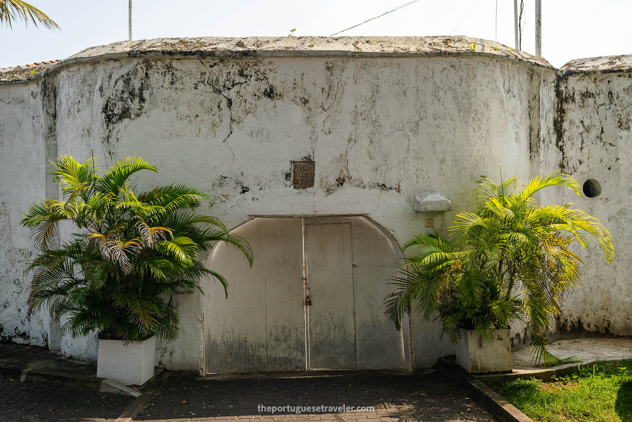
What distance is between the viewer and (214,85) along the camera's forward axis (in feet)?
21.1

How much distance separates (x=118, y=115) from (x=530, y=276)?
17.5 ft

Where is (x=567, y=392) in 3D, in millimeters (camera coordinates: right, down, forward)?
(2673, 1926, 5394)

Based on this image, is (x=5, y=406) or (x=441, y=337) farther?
(x=441, y=337)

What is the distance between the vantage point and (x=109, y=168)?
6444mm

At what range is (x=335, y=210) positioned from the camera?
6.52m

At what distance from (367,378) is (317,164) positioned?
2.79 metres

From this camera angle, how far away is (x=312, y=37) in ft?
21.5

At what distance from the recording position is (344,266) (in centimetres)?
737

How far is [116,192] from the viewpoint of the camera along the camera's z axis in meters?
5.71

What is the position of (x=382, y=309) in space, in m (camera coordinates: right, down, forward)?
(0.97, 1.41, 7.32)

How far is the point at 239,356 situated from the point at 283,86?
3.80 metres

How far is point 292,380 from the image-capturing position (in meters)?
6.42

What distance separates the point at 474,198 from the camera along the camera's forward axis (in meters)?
6.66

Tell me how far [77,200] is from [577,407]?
5.81 meters

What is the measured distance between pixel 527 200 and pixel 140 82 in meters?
4.95

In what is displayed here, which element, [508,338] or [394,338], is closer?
[508,338]

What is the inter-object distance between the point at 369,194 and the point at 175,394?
3348 millimetres

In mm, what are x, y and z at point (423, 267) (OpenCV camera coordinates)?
(1243, 650, 5888)

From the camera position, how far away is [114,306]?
569 centimetres

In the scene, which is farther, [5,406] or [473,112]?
[473,112]
